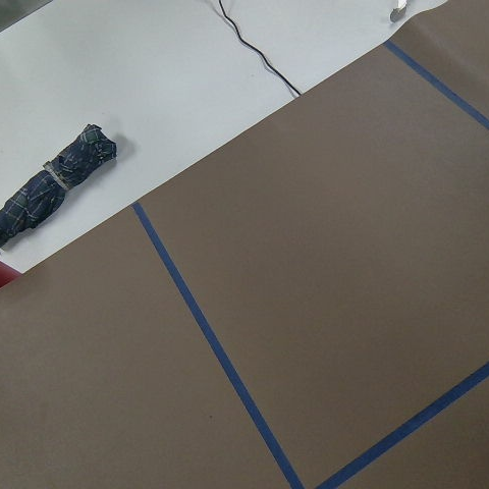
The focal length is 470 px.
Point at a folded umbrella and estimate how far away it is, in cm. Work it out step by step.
Position in the image: (50, 187)
Opposite edges: (34, 175), (60, 204)
Size in pixels = √((60 - 34)² + (204 - 175)²) = 39 px
Physical size ≈ 5.9 cm
Distance = focal length × physical size / size in pixels = 470 × 5.9 / 39 = 71.1 cm
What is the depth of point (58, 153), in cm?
82.1
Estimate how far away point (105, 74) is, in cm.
88.6
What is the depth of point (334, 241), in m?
0.53
